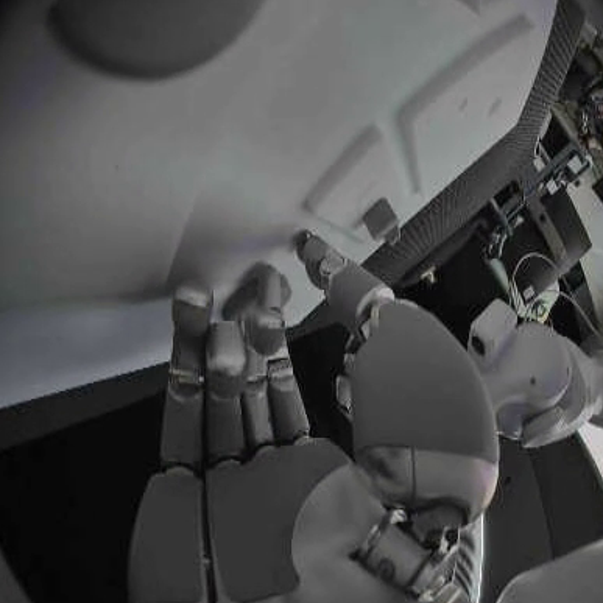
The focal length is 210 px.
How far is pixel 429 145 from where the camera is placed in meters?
0.108

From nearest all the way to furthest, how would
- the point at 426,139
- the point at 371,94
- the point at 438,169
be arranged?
the point at 371,94 → the point at 426,139 → the point at 438,169

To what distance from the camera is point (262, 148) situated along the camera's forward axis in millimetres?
74

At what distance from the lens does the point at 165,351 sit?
155 millimetres

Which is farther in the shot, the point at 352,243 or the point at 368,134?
the point at 352,243

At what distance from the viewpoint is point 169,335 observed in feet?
0.459

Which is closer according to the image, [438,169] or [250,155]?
[250,155]

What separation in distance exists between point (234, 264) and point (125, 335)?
0.264 ft

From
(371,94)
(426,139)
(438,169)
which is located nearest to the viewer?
(371,94)

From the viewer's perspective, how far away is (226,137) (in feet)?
0.203

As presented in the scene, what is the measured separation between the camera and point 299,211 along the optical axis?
0.385 feet

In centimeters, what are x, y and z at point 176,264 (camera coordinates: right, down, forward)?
(-6.2, -1.6, 9.5)

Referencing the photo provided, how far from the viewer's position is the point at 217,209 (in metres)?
0.086

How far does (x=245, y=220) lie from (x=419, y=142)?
4.23 inches

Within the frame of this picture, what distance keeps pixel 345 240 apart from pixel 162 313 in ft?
0.487

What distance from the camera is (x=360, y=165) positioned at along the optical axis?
0.097 meters

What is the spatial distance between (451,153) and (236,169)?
0.166 meters

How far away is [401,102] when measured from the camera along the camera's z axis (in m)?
0.079

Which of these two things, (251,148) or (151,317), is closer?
(251,148)

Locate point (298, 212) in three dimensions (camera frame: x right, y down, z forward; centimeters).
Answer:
(-0.2, -4.1, 11.8)

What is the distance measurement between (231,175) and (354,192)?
70mm

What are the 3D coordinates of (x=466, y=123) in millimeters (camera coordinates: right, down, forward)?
(113, -103, 101)

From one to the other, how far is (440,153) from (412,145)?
4.5cm
